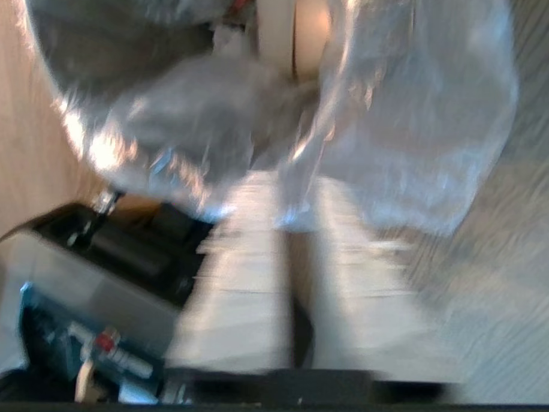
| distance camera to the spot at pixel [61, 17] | 235 mm. |
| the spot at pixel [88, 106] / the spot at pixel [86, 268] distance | 232 mm. |
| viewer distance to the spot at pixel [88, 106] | 246 mm. |
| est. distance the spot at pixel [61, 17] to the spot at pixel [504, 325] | 600 mm. |
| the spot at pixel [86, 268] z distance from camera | 415 mm. |
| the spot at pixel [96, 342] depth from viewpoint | 470 mm. |
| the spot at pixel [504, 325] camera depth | 528 mm. |
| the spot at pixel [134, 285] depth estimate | 403 mm. |
